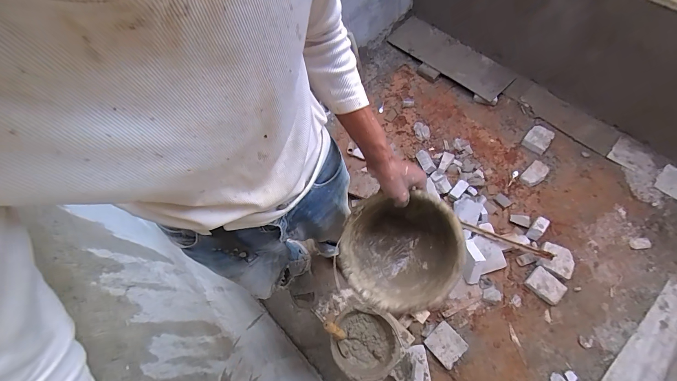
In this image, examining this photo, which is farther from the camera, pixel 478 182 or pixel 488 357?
pixel 478 182

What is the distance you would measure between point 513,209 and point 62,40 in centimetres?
282.1

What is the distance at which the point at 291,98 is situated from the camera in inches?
13.79

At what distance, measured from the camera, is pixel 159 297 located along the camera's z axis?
1121mm

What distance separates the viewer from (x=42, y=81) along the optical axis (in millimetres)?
181

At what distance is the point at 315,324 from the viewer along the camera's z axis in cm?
234.4

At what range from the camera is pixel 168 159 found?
0.275 meters

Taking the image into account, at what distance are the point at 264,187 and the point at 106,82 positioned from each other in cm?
25.0

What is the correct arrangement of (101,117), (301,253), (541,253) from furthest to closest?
(541,253), (301,253), (101,117)

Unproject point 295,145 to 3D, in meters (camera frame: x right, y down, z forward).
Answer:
(-0.063, -0.066, 0.438)

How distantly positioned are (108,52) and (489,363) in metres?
2.527

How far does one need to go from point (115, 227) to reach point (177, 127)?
1.301 metres

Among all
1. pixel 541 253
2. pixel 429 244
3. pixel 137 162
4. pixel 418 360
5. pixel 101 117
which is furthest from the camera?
pixel 541 253

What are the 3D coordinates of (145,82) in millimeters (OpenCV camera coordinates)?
(-142, -80, 221)

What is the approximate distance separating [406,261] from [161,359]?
29.57 inches

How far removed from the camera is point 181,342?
1.001 m

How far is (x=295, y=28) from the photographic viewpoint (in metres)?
0.288

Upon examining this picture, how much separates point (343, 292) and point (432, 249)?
812 millimetres

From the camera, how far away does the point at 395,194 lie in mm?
551

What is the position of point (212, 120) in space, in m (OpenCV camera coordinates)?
(-0.119, -0.066, 0.283)

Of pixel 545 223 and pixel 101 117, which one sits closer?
pixel 101 117

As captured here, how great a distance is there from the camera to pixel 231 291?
188.5cm

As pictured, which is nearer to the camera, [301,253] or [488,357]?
[301,253]
